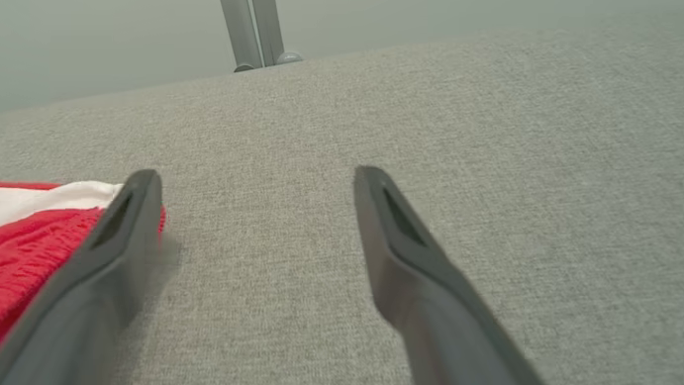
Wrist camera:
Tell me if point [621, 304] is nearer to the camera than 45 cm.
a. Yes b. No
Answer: a. Yes
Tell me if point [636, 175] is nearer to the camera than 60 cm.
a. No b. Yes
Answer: b. Yes
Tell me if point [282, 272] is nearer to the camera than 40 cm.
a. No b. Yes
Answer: b. Yes
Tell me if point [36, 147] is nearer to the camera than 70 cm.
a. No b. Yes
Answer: b. Yes
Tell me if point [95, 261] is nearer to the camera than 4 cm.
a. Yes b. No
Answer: b. No
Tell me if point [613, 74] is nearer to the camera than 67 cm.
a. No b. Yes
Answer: b. Yes
